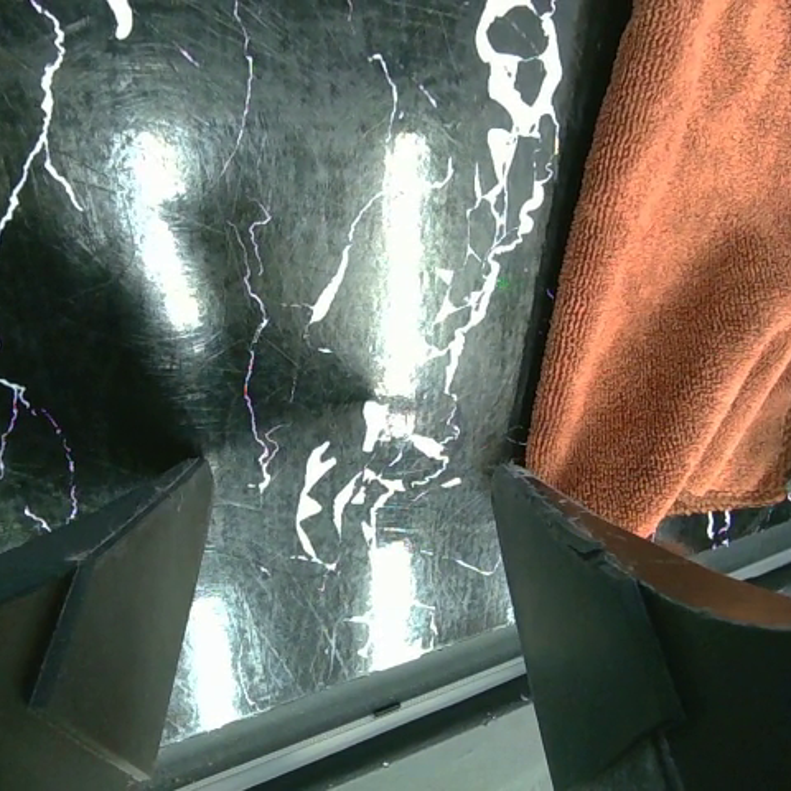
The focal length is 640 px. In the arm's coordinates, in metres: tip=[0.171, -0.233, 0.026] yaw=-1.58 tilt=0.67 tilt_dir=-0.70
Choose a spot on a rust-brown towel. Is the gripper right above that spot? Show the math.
Rust-brown towel: at (742, 116)
Going straight down, the gripper lands at: (317, 452)
Gap right in the picture ~ 0.126 m
Gap up in the picture ~ 0.084 m
Picture right, in the arm's axes = (cos(yaw), sin(yaw)) = (cos(-1.58), sin(-1.58)) = (-0.009, -1.000)
Picture up, in the arm's axes = (-sin(yaw), cos(yaw)) = (1.000, -0.009)
Move = gap right * picture right + gap up * picture up = 0.126 * (-0.009, -1.000) + 0.084 * (1.000, -0.009) = (0.083, -0.127) m
New position = tip + move = (0.171, -0.233) + (0.083, -0.127) = (0.254, -0.360) m
Length of the move = sqrt(0.083**2 + (-0.127)**2) = 0.152 m
Lined up (within 0.02 m)? 0.152 >= 0.02, so no
